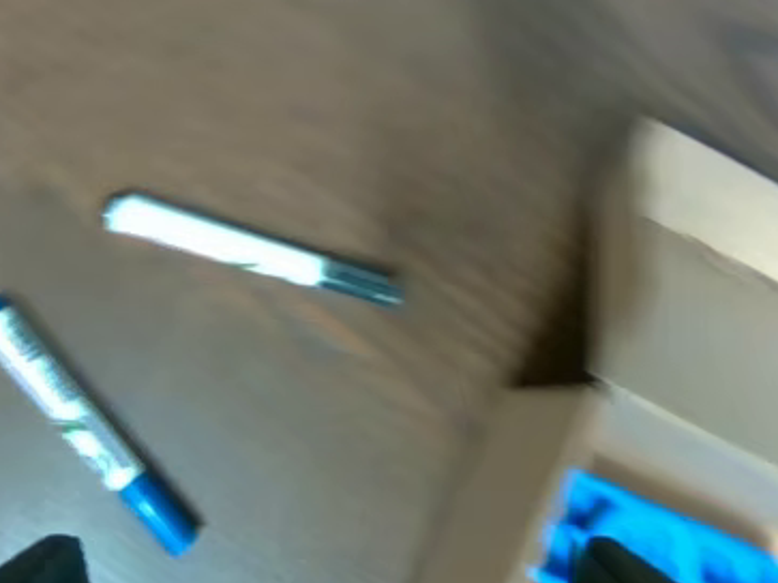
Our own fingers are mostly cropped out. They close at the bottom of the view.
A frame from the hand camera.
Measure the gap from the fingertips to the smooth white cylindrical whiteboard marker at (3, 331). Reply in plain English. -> Around 247 millimeters to the smooth white cylindrical whiteboard marker at (3, 331).
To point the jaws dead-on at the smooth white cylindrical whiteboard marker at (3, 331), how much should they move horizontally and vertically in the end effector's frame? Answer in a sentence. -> The in-plane displacement from the gripper axis to the smooth white cylindrical whiteboard marker at (3, 331) amounts to 138 millimeters to the left and 60 millimeters down.
